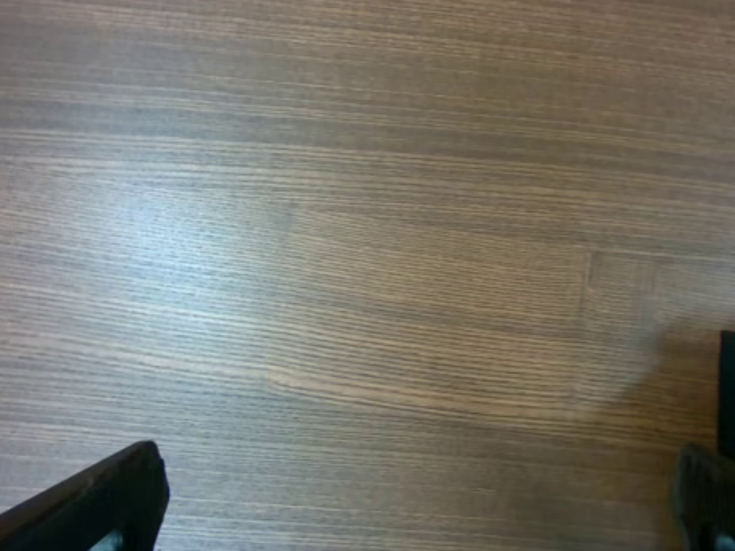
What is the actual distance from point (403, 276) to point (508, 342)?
0.219 ft

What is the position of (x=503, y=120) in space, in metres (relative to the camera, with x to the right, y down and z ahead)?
(0.076, -0.086, 0.286)

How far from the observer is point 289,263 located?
0.285 meters

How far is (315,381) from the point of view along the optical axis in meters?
0.279

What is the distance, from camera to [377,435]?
275mm

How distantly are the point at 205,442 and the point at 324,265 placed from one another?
0.364 feet

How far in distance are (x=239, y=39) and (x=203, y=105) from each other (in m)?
0.042

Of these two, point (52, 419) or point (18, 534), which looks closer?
point (18, 534)

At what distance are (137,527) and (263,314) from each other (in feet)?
0.641

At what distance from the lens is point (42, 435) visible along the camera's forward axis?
28.5 centimetres

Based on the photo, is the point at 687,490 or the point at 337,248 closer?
the point at 687,490

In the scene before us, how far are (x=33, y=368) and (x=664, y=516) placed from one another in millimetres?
343

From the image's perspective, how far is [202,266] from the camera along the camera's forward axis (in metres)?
0.288

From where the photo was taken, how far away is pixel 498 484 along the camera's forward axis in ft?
0.886

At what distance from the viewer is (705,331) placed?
0.886 feet

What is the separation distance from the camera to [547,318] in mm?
275

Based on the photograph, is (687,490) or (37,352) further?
(37,352)

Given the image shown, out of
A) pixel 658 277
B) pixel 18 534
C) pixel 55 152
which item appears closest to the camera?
pixel 18 534

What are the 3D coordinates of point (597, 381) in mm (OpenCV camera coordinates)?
(125, 57, 271)

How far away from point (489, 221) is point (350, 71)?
11.3 cm

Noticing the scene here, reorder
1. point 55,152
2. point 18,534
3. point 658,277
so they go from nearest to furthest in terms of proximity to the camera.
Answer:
point 18,534 → point 658,277 → point 55,152

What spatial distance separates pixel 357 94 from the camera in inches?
11.46

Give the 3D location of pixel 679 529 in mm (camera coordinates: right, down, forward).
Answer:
(168, 137, 262)
